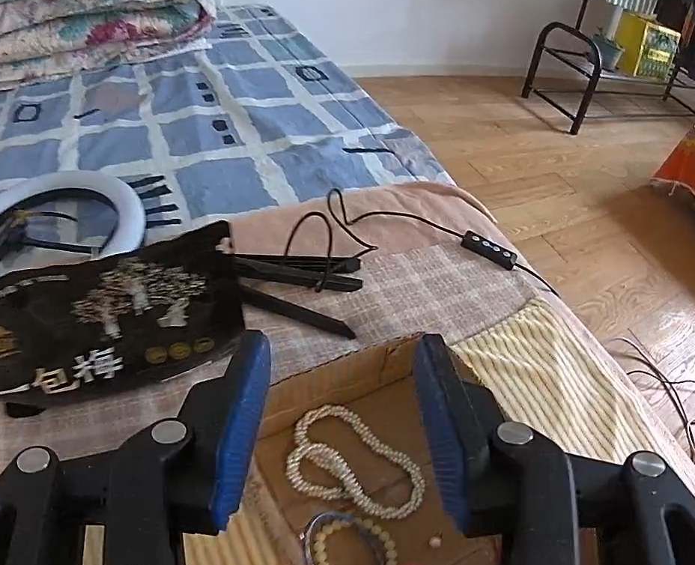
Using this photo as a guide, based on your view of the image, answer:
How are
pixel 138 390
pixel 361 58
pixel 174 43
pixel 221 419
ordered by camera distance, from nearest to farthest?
pixel 221 419 < pixel 138 390 < pixel 174 43 < pixel 361 58

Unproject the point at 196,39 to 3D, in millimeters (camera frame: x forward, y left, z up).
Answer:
(891, 340, 537)

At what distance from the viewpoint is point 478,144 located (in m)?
1.41

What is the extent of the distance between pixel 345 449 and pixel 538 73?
2.19 m

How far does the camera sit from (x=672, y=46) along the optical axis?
1584mm

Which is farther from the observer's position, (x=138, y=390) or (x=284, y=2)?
(x=284, y=2)

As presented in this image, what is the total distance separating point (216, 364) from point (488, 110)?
5.173ft

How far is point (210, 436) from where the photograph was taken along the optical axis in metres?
0.08

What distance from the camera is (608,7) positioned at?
5.118ft

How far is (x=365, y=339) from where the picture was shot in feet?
1.41

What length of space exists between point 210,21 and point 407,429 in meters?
0.92

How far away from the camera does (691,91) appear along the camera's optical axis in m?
2.20

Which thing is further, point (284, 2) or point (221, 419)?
point (284, 2)

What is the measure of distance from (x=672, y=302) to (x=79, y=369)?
127.2 centimetres

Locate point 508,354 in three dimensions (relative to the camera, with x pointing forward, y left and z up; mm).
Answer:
(428, -156, -72)

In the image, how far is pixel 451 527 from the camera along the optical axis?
12.11 inches

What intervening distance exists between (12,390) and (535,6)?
226.3 centimetres

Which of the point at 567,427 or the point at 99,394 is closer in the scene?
the point at 99,394

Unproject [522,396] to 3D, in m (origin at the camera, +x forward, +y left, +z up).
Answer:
(0.396, -0.160, -0.107)

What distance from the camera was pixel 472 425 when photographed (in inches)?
3.31

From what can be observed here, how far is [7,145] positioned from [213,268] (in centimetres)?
57.3

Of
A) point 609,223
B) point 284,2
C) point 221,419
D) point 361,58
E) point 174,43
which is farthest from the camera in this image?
point 361,58

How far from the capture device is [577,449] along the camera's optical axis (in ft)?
1.19
